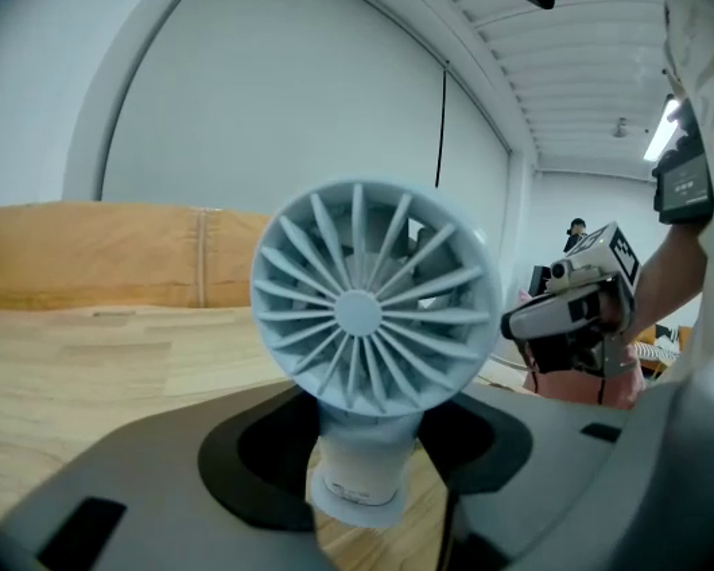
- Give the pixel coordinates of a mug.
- The camera can't see the mug from here.
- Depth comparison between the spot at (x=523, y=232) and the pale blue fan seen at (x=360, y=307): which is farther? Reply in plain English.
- It would be the spot at (x=523, y=232).
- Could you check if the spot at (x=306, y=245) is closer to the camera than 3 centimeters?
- No.
